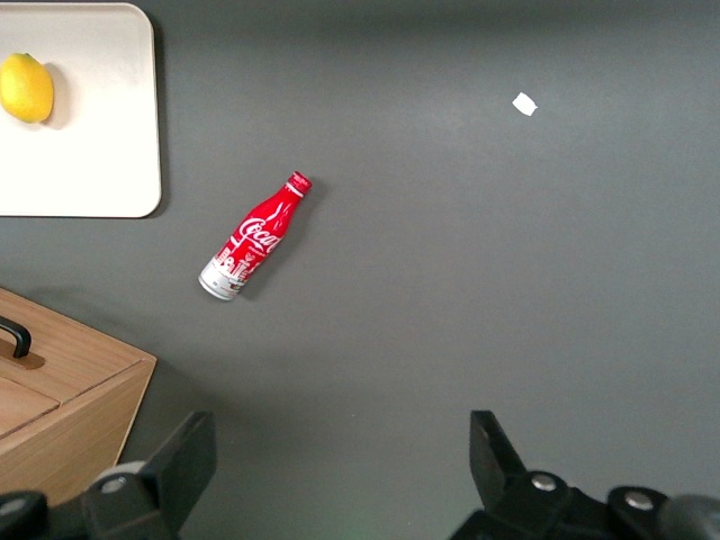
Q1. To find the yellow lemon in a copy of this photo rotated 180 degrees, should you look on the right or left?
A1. right

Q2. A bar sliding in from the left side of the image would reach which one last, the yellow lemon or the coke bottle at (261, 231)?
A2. the coke bottle

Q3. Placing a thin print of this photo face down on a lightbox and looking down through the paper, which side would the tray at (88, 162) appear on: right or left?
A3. right

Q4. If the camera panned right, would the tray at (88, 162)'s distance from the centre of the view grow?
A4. yes

